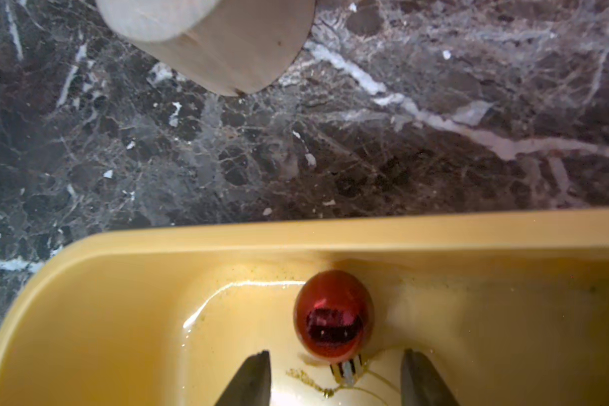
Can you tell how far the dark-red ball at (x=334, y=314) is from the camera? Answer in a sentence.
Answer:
From the look of it, the dark-red ball at (x=334, y=314) is 4.2in from the camera.
